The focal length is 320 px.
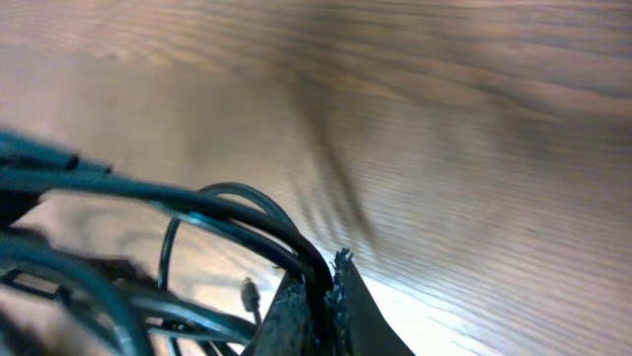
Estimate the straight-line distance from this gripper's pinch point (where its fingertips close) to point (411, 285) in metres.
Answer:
0.160

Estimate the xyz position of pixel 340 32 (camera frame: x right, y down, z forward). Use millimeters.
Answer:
(24, -128, 284)

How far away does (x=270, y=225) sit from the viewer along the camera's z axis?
0.333 feet

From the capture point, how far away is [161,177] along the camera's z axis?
35.6 centimetres

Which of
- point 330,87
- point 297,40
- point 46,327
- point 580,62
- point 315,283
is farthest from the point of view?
point 46,327

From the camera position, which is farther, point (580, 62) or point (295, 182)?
point (295, 182)

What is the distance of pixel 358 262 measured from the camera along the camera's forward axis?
25.0cm

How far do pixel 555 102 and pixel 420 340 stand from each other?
0.607ft

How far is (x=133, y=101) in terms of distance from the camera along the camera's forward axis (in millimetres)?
394

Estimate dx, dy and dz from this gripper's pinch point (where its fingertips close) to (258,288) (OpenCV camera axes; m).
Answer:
(-0.049, 0.064, 0.190)

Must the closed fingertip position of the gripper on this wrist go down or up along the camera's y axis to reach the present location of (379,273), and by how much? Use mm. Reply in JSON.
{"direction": "down", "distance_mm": 38}

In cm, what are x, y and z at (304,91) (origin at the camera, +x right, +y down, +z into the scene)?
(-0.8, -7.7, 29.1)

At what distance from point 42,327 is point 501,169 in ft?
1.806

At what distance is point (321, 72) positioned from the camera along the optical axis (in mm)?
286

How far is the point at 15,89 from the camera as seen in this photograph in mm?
528

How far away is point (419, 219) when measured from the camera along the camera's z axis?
235mm

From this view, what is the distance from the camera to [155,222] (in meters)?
0.351

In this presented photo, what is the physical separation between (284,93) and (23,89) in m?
0.500

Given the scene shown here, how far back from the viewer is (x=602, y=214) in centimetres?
19.1

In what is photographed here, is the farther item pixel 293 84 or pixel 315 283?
pixel 293 84

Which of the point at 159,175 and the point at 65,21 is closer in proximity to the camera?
the point at 159,175

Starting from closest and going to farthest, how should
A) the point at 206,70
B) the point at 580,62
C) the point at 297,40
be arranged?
the point at 580,62
the point at 297,40
the point at 206,70

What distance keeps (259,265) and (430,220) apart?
15.2 centimetres

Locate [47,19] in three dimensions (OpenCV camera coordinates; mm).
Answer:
(-428, -253, 512)

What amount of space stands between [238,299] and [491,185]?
0.230 metres

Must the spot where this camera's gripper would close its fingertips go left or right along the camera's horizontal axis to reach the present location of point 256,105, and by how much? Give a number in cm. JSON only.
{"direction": "left", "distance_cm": 5.5}

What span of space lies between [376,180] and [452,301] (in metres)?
0.100
